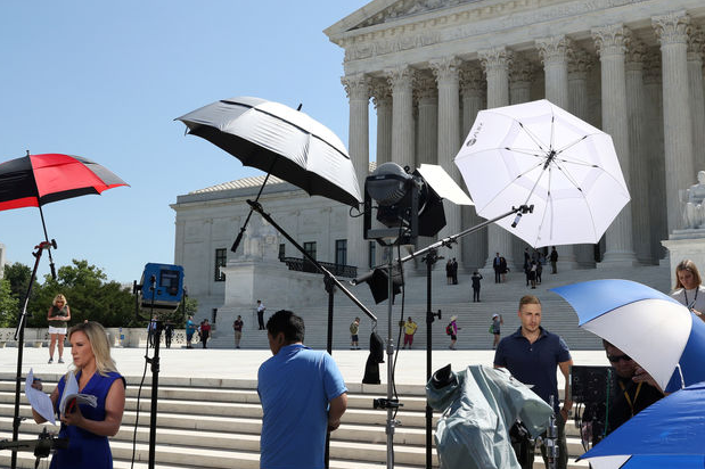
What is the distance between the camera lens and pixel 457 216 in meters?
41.5

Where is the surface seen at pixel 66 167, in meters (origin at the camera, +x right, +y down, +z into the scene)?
(-2.74, -0.64, 7.73)

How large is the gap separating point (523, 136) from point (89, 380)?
15.7ft

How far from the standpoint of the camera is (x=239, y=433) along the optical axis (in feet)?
34.0

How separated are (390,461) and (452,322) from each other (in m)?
21.9

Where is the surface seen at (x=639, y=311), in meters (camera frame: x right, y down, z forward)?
(1.54, 0.41, 4.22)

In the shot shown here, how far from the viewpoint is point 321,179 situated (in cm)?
640

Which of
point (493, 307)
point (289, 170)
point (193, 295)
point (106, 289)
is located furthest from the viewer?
point (193, 295)

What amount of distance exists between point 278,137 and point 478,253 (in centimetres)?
3818

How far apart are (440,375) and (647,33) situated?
3797 centimetres

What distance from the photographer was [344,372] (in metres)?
15.0

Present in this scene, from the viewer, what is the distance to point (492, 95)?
133ft

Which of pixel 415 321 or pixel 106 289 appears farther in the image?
pixel 106 289

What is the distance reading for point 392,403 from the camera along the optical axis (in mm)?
5824

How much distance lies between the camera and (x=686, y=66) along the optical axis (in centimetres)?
3553

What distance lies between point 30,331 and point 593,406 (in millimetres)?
42215

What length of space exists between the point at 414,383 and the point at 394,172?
595cm

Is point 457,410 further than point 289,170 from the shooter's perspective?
No

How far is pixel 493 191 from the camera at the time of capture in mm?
8069

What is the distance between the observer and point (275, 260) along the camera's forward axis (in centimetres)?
3866

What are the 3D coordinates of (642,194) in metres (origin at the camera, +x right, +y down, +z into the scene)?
(14.72, -2.04, 39.65)

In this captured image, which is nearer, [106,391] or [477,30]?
[106,391]

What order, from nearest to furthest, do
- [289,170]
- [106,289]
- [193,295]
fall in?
[289,170]
[106,289]
[193,295]
